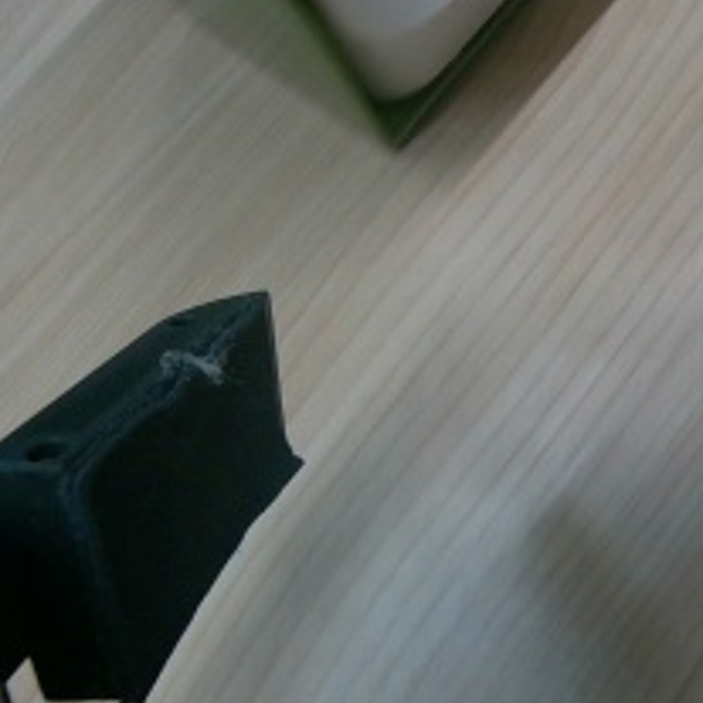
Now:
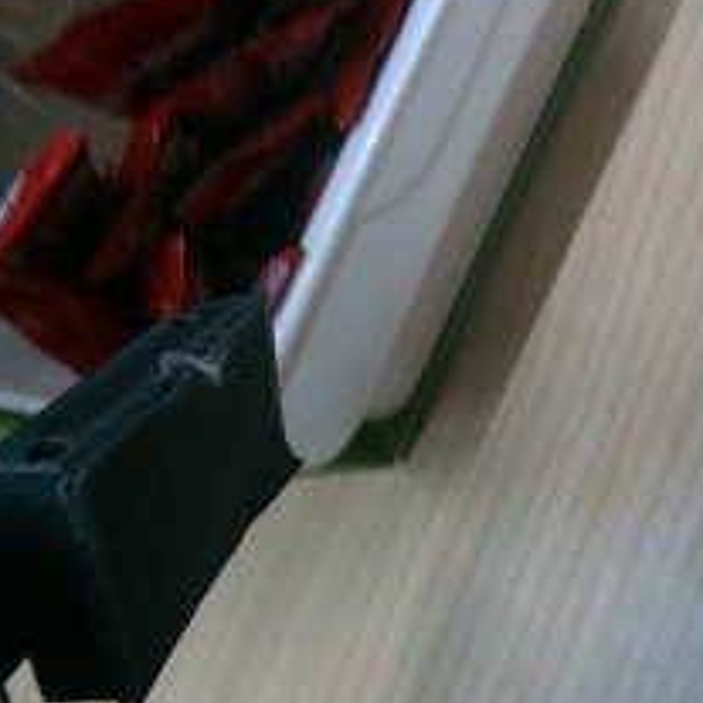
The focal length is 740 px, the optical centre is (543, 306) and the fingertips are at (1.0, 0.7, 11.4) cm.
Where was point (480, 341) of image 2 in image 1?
[510, 54]
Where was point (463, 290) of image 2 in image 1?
[508, 0]
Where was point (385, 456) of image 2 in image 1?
[391, 132]
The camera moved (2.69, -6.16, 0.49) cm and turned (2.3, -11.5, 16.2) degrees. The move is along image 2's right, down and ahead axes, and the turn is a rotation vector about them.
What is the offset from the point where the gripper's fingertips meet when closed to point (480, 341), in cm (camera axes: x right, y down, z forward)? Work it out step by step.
In image 1: (510, 54)
Lens distortion: small
Without the rotation = (510, 54) rotated by (-2.3, 11.5, -16.2) degrees = (592, 84)
Disparity in y = 84 - 341 = -257 px
Pixels from centre = 84 - 306 = -222 px
Depth = (focal length × move down - pixels from centre × move ahead) / disparity = (740 × (-6.16) - (-222) × 0.49) / (-257) = (-4558.4 - (-108.78)) / (-257) = -4449.62 / (-257) = 17.3 cm
Right of the camera = (x - centre x) × depth / focal length = (480 - 543) × 17.3 / 740 = -1.5 cm
Down from the camera = (y - centre y) × depth / focal length = (341 - 306) × 17.3 / 740 = 0.8 cm
Offset = (right, down, depth) - fingertips = (-1.5, 0.8, 17.3) - (1.0, 0.7, 11.4) = (-2.5, 0.1, 5.9) cm
Is that point where the fingertips would close? no
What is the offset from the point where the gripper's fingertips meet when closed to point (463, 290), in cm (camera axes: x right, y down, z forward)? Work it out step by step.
In image 1: (508, 0)
Lens distortion: small
Without the rotation = (508, 0) rotated by (-2.3, 11.5, -16.2) degrees = (576, 35)
Disparity in y = 35 - 290 = -255 px
Pixels from centre = 35 - 306 = -271 px
Depth = (focal length × move down - pixels from centre × move ahead) / disparity = (740 × (-6.16) - (-271) × 0.49) / (-255) = (-4558.4 - (-132.79)) / (-255) = -4425.61 / (-255) = 17.4 cm
Right of the camera = (x - centre x) × depth / focal length = (463 - 543) × 17.4 / 740 = -1.9 cm
Down from the camera = (y - centre y) × depth / focal length = (290 - 306) × 17.4 / 740 = -0.4 cm
Offset = (right, down, depth) - fingertips = (-1.9, -0.4, 17.4) - (1.0, 0.7, 11.4) = (-2.9, -1.1, 6.0) cm
Is that point where the fingertips would close? no
